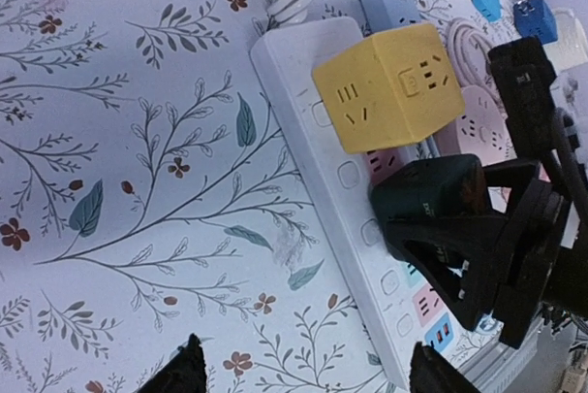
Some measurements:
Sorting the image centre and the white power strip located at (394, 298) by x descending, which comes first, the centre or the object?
The object
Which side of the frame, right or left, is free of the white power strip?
Left
